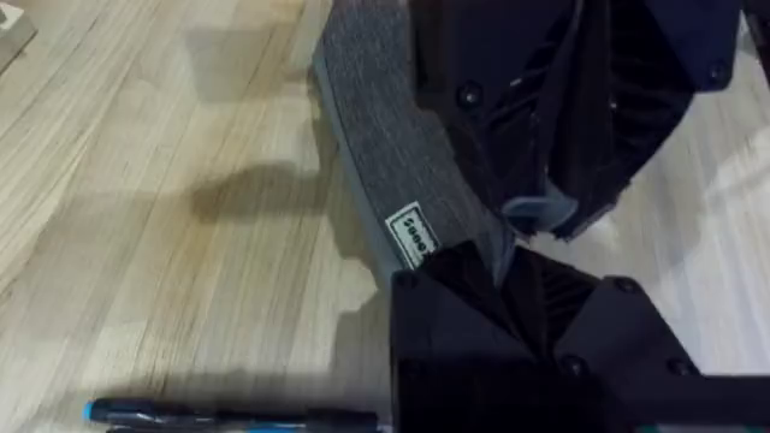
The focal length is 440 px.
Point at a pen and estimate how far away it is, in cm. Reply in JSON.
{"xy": [229, 415], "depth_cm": 20.0}
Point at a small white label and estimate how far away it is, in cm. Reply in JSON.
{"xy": [413, 237], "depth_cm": 21.3}
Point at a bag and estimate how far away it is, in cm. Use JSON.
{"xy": [385, 156], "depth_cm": 22.4}
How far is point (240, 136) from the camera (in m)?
0.271
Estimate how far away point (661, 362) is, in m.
0.128
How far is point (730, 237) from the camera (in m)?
0.322
